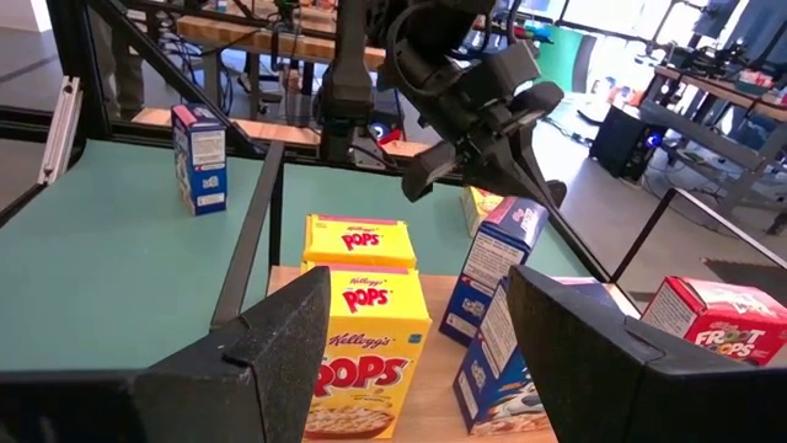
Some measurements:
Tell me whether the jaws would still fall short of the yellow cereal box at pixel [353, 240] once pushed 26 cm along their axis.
No
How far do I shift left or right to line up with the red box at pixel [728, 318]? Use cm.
Right 21.6 cm
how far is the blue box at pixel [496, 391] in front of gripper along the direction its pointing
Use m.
0.110 m
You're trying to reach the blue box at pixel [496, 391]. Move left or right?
Right
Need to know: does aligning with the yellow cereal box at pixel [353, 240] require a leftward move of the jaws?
Yes
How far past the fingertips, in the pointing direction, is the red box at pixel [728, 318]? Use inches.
5.2 in
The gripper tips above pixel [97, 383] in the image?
Yes
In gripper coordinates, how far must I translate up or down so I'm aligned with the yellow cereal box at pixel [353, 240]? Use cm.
Down 4.7 cm
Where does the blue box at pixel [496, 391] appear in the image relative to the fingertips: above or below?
Below
